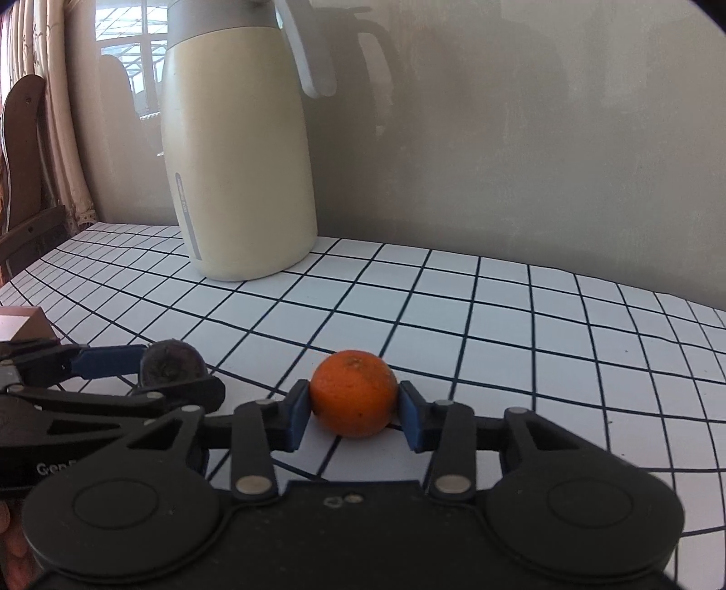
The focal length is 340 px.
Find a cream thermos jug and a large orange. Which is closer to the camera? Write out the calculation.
Cream thermos jug: at (233, 124), depth ≈ 21.1 cm
Large orange: at (354, 388), depth ≈ 12.2 cm
Comparison: 12.2 < 21.1
Closer to the camera: large orange
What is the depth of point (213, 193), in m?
0.23
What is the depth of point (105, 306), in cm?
27.0
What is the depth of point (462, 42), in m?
0.21
